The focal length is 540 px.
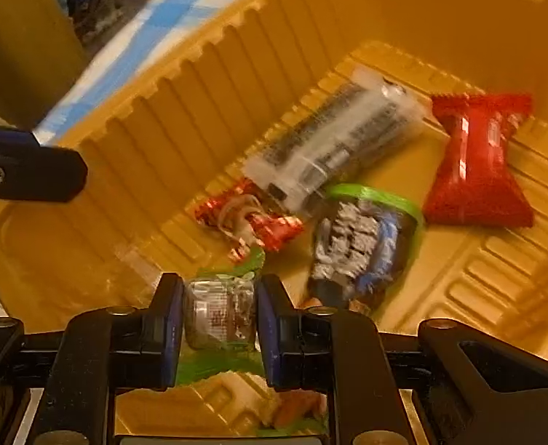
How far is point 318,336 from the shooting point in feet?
0.324

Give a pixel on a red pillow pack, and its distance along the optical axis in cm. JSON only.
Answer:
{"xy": [478, 161], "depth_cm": 22.5}

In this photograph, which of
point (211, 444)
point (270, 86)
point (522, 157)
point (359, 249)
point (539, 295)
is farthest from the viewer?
point (270, 86)

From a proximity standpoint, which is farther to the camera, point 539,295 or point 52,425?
point 539,295

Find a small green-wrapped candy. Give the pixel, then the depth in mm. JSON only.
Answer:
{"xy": [219, 313], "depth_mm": 127}

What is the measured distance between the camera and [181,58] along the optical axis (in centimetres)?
24.3

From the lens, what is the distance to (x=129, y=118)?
0.775ft

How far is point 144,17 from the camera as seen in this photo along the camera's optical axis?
37.6 centimetres

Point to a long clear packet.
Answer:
(336, 136)

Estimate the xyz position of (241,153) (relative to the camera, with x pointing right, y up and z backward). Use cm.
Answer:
(-1.7, 3.6, -28.5)

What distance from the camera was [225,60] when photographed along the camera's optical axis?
0.257m

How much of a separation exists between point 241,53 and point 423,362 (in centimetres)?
20.8

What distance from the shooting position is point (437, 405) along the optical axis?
8.0 cm

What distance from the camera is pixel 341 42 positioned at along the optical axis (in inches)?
11.90

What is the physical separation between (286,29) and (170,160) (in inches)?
3.65

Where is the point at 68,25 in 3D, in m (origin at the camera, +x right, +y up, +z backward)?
(-0.327, 0.310, -0.782)

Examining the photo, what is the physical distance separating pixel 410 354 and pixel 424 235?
15.8 centimetres

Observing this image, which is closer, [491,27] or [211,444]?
[211,444]

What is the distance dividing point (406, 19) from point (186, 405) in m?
0.233

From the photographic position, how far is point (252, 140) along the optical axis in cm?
28.7

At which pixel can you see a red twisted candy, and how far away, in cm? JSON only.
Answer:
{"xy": [247, 221], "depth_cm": 23.8}
